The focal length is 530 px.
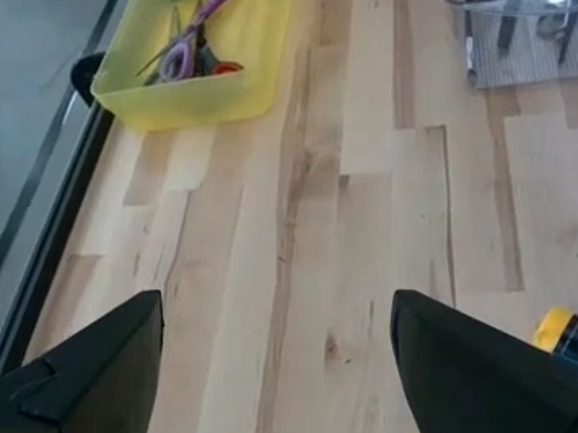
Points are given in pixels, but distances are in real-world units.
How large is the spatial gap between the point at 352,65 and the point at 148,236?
0.261m

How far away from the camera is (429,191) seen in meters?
0.431

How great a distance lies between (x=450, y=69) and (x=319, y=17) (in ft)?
0.563

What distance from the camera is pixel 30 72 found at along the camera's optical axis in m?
2.505

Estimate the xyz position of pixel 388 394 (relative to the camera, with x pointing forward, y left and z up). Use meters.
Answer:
(0.353, -0.064, -0.117)

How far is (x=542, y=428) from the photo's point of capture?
0.067 m

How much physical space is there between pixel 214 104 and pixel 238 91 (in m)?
0.033

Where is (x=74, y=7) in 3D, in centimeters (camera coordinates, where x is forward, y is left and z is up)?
(271.9, 115.7, 112.8)

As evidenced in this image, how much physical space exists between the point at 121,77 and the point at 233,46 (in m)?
0.133

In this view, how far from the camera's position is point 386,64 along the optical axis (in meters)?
0.522

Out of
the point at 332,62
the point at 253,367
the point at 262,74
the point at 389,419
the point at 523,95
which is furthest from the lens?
the point at 332,62

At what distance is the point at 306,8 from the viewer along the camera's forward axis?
1.989ft

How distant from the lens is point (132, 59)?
1.953 feet

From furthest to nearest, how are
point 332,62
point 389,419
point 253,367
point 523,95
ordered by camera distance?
point 332,62 > point 523,95 > point 253,367 > point 389,419

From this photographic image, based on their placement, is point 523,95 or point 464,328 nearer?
point 464,328

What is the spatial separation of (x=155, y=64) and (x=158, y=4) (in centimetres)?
9.7

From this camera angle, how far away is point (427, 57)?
511 mm

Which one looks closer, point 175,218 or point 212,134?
point 175,218

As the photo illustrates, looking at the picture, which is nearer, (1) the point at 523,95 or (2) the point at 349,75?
(1) the point at 523,95

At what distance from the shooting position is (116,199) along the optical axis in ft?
1.727

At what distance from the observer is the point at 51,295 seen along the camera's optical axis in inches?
18.96

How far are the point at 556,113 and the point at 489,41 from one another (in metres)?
0.089

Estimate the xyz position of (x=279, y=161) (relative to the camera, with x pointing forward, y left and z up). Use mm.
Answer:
(492, 11, 51)
